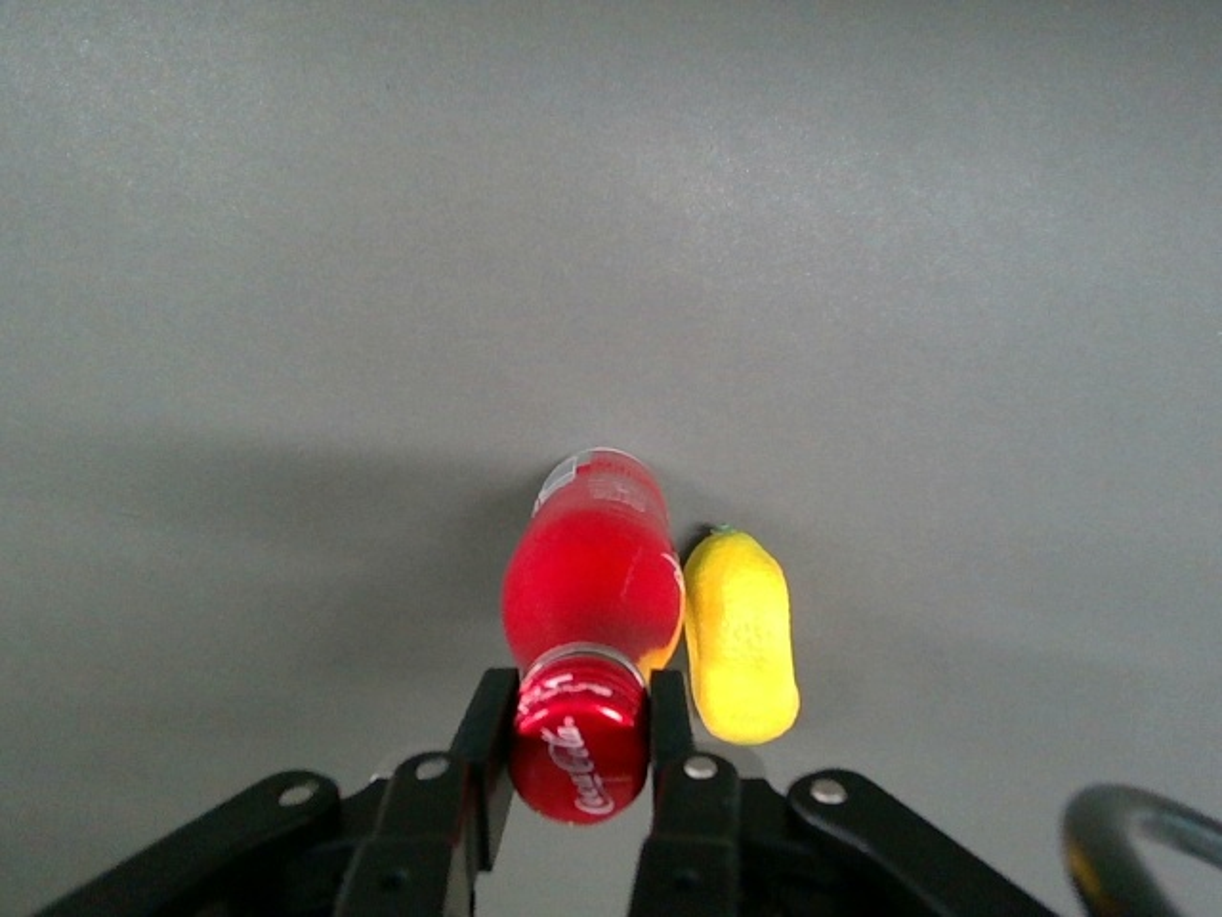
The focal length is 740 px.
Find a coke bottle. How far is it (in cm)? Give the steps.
Location: (592, 600)
Opposite edges: (506, 636), (678, 636)
Size in pixels = 678 − 506 = 172 px
Physical size ≈ 4.1 cm
Distance = focal length × physical size ÷ size in pixels = 740 × 4.1 ÷ 172 = 17.6 cm
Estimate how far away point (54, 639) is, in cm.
30.9
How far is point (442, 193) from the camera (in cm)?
28.1
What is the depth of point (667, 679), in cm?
14.1
